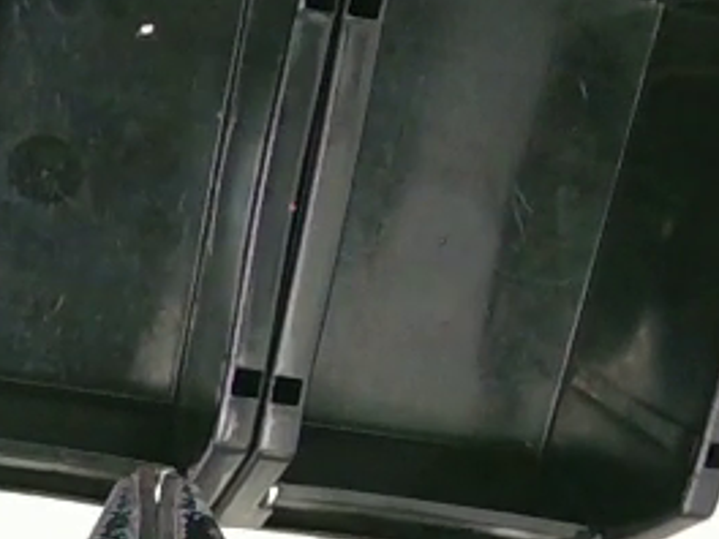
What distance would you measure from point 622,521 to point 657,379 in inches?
1.57

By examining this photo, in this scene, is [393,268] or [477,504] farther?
[393,268]

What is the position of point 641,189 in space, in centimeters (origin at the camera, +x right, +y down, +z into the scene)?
(8.3, -2.3, 34.3)

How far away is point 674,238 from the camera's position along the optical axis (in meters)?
0.319

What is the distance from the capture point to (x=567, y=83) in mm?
341

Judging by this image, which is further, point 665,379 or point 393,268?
point 393,268

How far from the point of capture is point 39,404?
296mm

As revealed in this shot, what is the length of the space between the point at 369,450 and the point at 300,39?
138 mm

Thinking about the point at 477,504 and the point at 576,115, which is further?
the point at 576,115

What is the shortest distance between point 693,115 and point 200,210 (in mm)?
143

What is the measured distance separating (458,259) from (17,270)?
135mm

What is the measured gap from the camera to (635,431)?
309 millimetres

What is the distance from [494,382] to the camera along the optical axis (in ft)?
1.145

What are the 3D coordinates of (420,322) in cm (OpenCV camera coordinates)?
(1.8, 1.7, 34.1)

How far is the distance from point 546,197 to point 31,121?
0.519 feet

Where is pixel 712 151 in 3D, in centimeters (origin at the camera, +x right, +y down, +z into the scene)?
(9.3, -3.1, 30.9)

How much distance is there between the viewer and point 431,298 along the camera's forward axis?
1.119 ft

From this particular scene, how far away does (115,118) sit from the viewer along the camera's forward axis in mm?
309

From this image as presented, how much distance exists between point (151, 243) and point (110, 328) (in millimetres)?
29

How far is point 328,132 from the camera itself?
0.788ft

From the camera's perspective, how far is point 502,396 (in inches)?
13.77
